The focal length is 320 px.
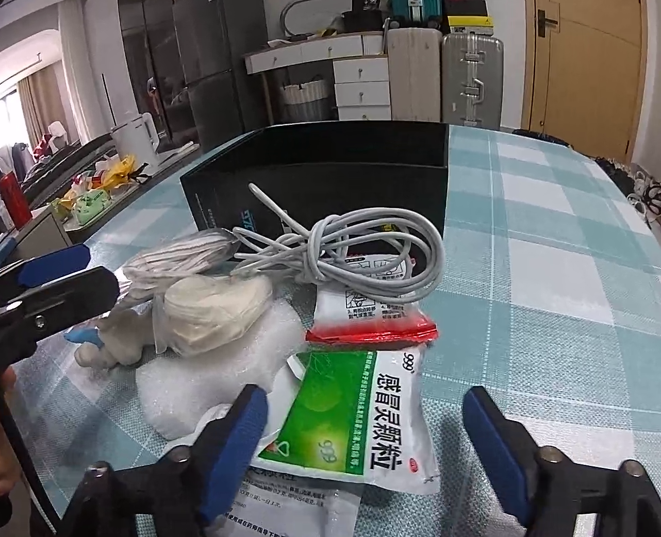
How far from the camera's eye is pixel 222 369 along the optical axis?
13.0cm

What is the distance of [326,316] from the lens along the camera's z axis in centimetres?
14.9

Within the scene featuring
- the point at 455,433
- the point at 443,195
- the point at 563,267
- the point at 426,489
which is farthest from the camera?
the point at 563,267

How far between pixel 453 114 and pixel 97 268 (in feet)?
6.271

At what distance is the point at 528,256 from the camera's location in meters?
0.198

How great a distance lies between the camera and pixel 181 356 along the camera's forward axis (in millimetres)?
137

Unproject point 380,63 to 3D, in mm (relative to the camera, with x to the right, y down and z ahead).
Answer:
(251, -1238, 1584)

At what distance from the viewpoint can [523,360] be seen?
0.134m

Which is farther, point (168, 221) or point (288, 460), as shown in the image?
point (168, 221)

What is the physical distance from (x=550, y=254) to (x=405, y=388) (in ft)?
0.562

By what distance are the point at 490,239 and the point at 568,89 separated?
90.98 inches

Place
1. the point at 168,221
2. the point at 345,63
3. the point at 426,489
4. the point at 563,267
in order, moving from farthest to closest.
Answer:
1. the point at 345,63
2. the point at 168,221
3. the point at 563,267
4. the point at 426,489

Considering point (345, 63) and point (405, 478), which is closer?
point (405, 478)

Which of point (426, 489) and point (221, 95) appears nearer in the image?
point (426, 489)

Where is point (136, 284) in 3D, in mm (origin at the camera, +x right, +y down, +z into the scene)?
(-97, 5, 136)

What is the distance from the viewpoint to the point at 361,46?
5.090ft

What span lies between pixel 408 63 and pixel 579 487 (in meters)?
1.959

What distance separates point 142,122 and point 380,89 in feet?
4.393

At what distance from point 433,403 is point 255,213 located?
0.155 metres

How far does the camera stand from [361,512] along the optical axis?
0.093m

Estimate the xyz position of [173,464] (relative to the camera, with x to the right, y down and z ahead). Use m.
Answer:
(-0.043, 0.048, 0.063)

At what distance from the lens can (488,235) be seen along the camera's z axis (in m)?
0.223

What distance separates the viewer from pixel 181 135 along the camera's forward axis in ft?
8.472
